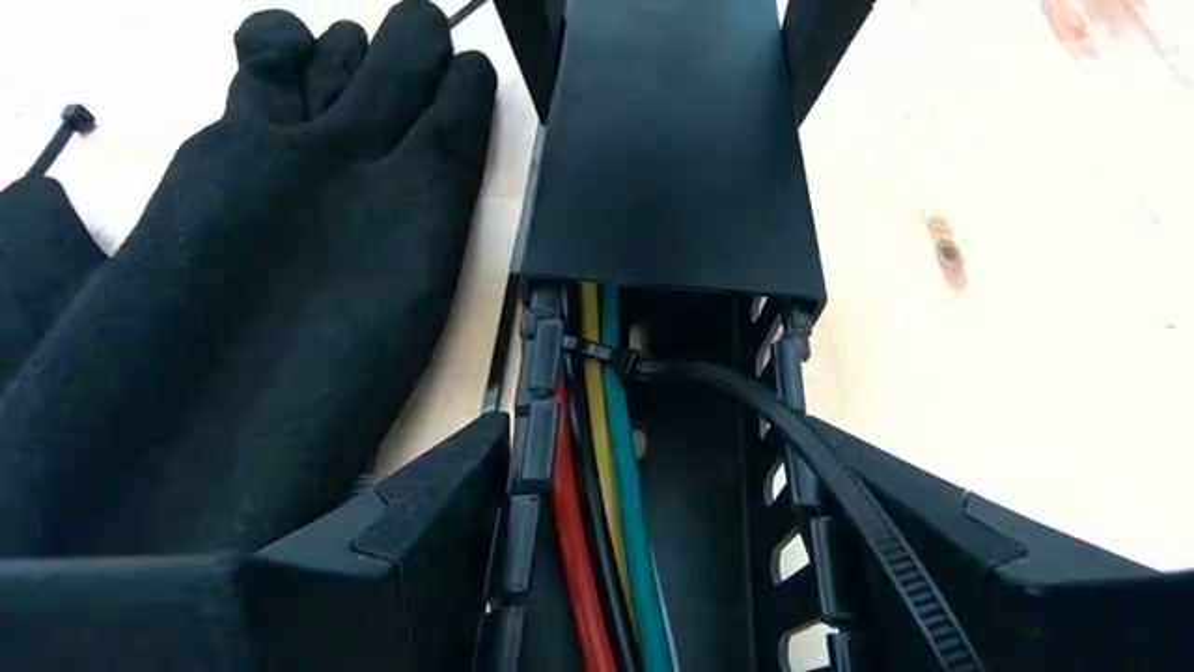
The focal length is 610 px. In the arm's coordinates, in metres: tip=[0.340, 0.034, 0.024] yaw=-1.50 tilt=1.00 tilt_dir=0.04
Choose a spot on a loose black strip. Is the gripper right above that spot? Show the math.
Loose black strip: at (847, 484)
Spot straight below the gripper: (648, 482)
Offset right in the image: about 0.023 m
Offset up in the image: about -0.017 m
Image right, in the arm's axes = (cos(yaw), sin(yaw)) = (cos(-1.50), sin(-1.50)) = (0.071, -0.997)
Image up, in the arm's axes = (-sin(yaw), cos(yaw)) = (0.997, 0.071)
Move = offset right * image right + offset up * image up = 0.023 * (0.071, -0.997) + (-0.017) * (0.997, 0.071) = (-0.015, -0.024) m
Goal = tip + move = (0.340, 0.034) + (-0.015, -0.024) = (0.325, 0.010) m
Distance to move = sqrt((-0.015)^2 + (-0.024)^2) = 0.028 m
Lined up (within 0.02 m)? 0.028 >= 0.02, so no
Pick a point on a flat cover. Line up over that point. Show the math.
Flat cover: at (668, 150)
Spot straight below the gripper: (648, 482)
Offset right in the image: about 0.001 m
Offset up in the image: about 0.047 m
Image right, in the arm's axes = (cos(yaw), sin(yaw)) = (cos(-1.50), sin(-1.50)) = (0.071, -0.997)
Image up, in the arm's axes = (-sin(yaw), cos(yaw)) = (0.997, 0.071)
Move = offset right * image right + offset up * image up = 0.001 * (0.071, -0.997) + 0.047 * (0.997, 0.071) = (0.047, 0.002) m
Goal = tip + move = (0.340, 0.034) + (0.047, 0.002) = (0.387, 0.036) m
Distance to move = sqrt(0.047^2 + 0.002^2) = 0.047 m
Lined up to begin with (within 0.02 m)? 0.047 >= 0.02, so no
